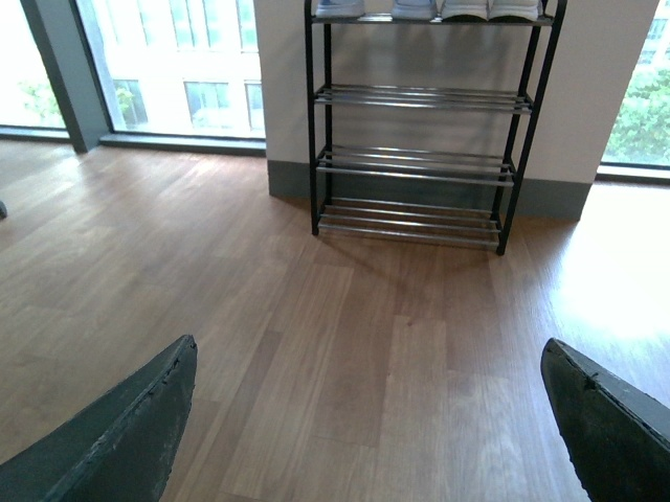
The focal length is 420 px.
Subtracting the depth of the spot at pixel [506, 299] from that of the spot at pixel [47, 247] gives 186 mm.
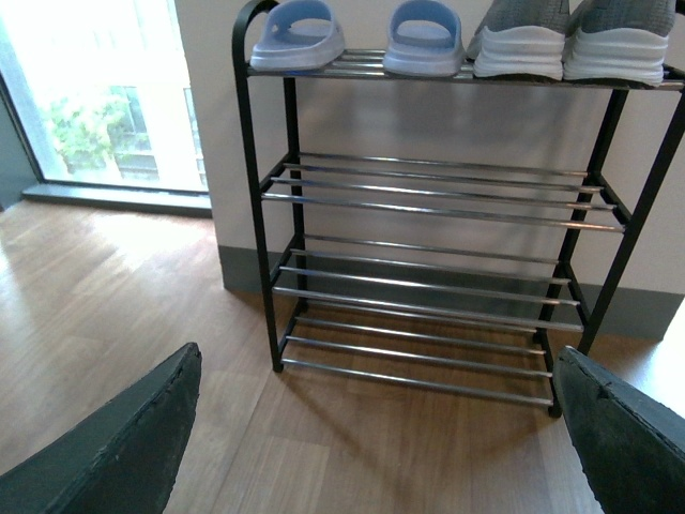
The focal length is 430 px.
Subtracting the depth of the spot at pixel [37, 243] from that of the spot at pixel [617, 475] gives -1119 mm.
